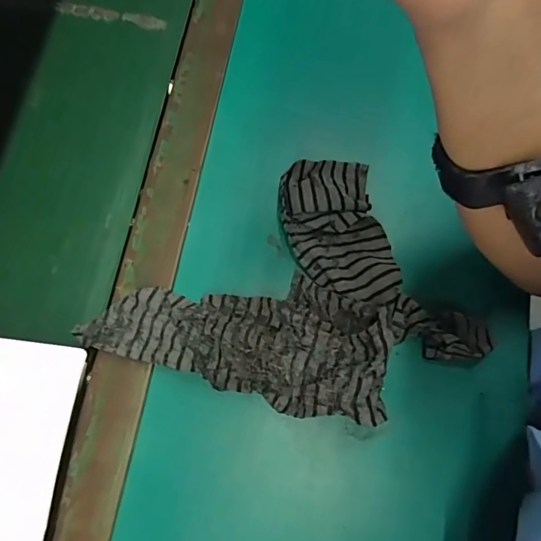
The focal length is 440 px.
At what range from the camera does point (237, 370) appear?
36.0 cm

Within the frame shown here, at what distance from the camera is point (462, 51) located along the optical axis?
169 millimetres

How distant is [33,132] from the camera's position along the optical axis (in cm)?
45.9

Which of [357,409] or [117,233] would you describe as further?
[117,233]

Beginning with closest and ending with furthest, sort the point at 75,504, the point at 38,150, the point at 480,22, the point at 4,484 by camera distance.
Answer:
the point at 480,22, the point at 4,484, the point at 75,504, the point at 38,150

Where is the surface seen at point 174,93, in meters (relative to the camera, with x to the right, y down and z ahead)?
(-0.094, -0.173, 0.434)

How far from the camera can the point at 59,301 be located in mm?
396

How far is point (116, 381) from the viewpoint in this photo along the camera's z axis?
366mm

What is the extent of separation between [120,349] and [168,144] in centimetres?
19.5

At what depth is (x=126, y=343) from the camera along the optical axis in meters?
0.36

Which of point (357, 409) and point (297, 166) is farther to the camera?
point (297, 166)

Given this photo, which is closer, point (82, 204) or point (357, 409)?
point (357, 409)

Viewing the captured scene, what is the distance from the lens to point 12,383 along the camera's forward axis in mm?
328

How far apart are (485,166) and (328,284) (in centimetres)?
17.4

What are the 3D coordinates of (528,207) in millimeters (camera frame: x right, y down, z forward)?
(116, -28, 200)

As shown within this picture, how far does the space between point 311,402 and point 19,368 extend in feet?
0.72

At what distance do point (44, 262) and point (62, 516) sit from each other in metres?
0.21

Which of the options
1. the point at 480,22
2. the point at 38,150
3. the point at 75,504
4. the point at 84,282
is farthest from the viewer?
the point at 38,150

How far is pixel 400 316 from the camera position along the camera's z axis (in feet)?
1.16

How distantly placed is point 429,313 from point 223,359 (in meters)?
0.17

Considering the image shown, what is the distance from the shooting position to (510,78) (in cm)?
18.0

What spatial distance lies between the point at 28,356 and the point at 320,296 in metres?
0.23

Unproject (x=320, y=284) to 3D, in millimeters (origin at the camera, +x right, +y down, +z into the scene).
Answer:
(43, 12, 382)
